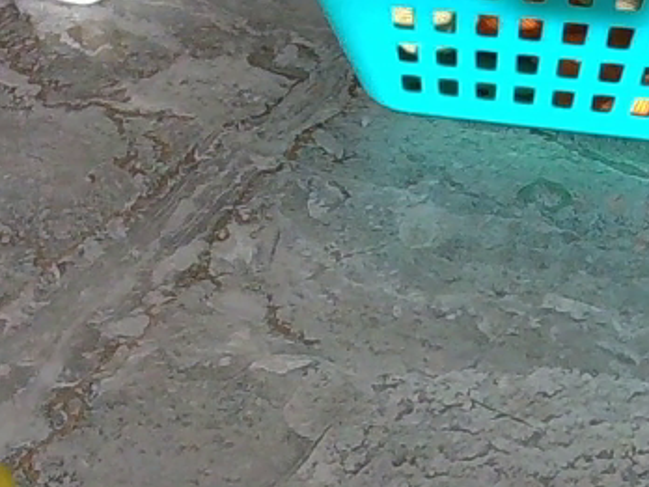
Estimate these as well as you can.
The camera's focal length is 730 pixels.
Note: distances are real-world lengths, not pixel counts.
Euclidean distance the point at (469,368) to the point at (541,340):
2 cm
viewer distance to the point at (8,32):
28 cm
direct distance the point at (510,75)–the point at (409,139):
4 cm
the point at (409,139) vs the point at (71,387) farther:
The point at (409,139)
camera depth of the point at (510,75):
19 cm
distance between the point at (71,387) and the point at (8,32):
16 cm
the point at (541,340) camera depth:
17 cm
